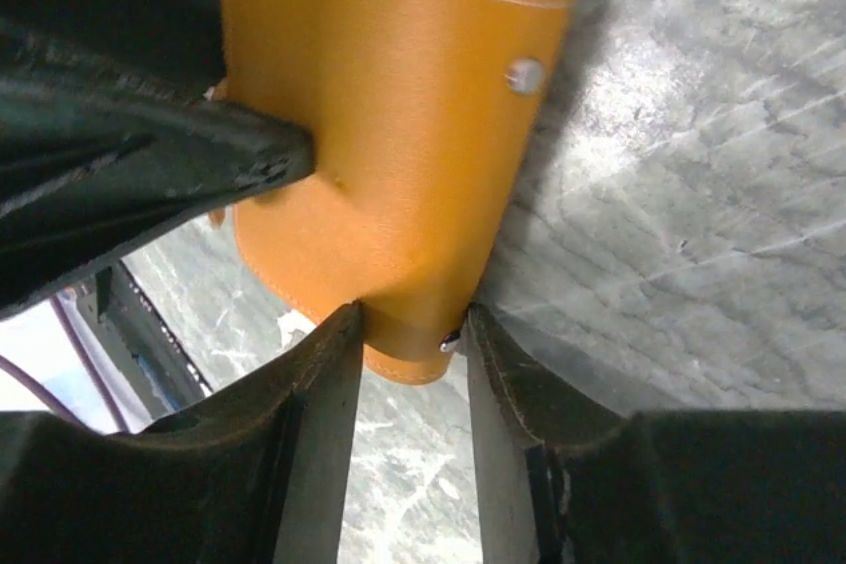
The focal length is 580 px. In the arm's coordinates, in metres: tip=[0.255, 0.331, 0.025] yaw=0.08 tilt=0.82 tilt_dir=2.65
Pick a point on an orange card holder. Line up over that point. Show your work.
Orange card holder: pixel (395, 23)
Spot straight below the gripper: (413, 314)
Offset right in the image ≈ 0.011 m (as if seen from straight overhead; perspective puts the point's pixel left of the landing spot)
Offset up in the image ≈ 0.072 m
Image right, in the arm's axes = (cos(yaw), sin(yaw)) = (cos(0.08), sin(0.08)) = (0.997, 0.080)
Image up, in the arm's axes = (-sin(yaw), cos(yaw)) = (-0.080, 0.997)
Move = offset right · image right + offset up · image up = 0.011 · (0.997, 0.080) + 0.072 · (-0.080, 0.997) = (0.005, 0.073) m
Goal = tip + move = (0.255, 0.331) + (0.005, 0.073) = (0.260, 0.404) m
Length of the move = √(0.005² + 0.073²) = 0.073 m
Lined up already (within 0.02 m)? 0.073 ≥ 0.02, so no
